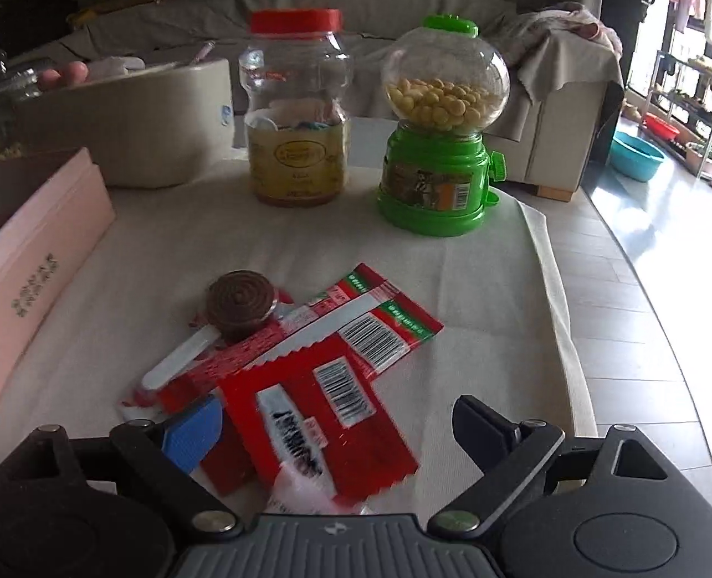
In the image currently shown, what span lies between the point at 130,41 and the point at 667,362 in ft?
8.523

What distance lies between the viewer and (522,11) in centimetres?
145.1

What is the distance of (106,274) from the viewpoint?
242 millimetres

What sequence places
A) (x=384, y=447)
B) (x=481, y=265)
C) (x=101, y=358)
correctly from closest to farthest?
(x=384, y=447), (x=101, y=358), (x=481, y=265)

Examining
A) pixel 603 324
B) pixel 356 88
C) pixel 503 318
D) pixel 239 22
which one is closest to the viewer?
pixel 503 318

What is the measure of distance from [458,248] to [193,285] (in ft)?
0.567

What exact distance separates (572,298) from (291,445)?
1.084m

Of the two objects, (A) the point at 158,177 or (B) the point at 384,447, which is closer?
(B) the point at 384,447

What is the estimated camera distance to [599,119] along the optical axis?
3.936 ft

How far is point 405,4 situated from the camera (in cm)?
151.4

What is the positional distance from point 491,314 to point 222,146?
26.7 cm

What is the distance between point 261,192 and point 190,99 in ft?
0.327

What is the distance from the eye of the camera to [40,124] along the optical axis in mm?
278

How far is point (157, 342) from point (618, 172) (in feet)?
7.412

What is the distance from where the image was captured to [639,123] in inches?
104.01

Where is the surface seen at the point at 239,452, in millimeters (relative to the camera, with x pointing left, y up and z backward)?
(48, -68, -159)

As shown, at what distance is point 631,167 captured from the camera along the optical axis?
172.9cm

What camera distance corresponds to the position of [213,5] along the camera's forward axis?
60.88 inches

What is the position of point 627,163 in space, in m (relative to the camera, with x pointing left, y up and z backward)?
(-1.409, 0.662, -1.735)

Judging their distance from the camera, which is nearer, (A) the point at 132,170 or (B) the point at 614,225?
(A) the point at 132,170

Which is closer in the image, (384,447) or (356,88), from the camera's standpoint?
(384,447)

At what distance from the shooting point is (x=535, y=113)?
121.5 cm

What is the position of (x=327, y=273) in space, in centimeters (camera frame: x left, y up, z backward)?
(1.7, 0.9, -24.9)
